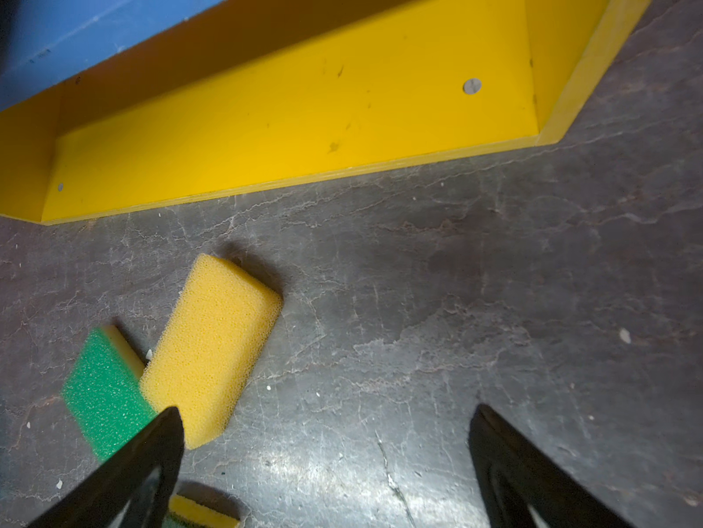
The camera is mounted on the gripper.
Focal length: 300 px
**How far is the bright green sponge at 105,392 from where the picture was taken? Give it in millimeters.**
230 millimeters

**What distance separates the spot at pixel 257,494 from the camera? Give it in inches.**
7.9 inches

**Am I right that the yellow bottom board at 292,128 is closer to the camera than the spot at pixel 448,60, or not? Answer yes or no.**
no

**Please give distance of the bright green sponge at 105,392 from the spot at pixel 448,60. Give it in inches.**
13.6 inches

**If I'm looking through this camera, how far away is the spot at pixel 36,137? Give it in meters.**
0.304 meters

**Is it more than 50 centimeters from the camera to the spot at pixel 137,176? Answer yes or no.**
no

